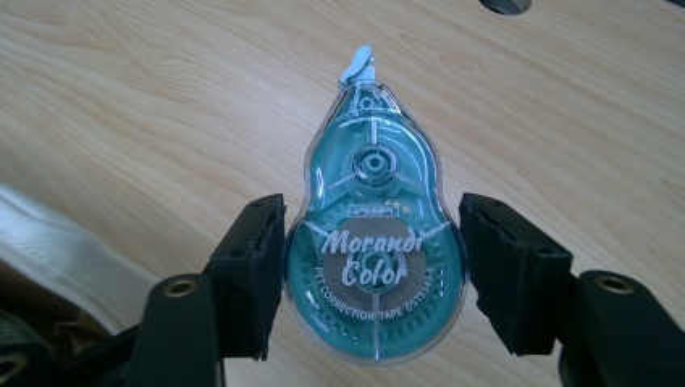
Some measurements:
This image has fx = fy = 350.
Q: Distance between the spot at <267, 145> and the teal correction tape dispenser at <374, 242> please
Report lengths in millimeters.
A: 178
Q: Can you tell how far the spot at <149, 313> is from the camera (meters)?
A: 0.059
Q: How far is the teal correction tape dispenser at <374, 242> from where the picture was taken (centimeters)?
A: 8.3
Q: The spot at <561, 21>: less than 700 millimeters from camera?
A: yes
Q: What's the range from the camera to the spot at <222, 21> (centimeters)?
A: 29.5
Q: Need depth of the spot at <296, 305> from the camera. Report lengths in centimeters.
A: 8.6
